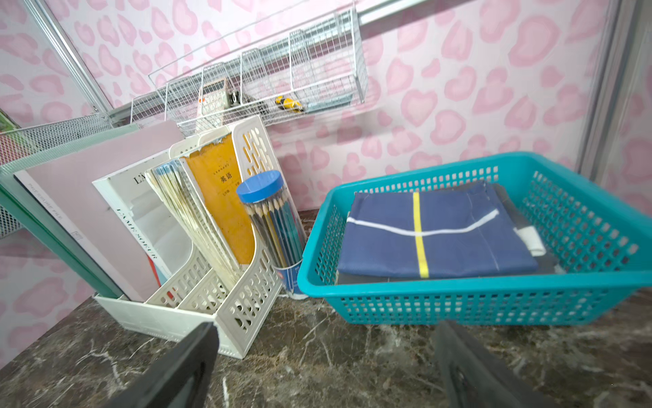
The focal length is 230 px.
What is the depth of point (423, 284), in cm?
23.1
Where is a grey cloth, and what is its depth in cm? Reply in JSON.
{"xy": [546, 261], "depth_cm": 23.5}
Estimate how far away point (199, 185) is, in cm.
34.0
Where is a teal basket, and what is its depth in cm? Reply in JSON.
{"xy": [594, 231], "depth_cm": 25.9}
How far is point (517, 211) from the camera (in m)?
0.297
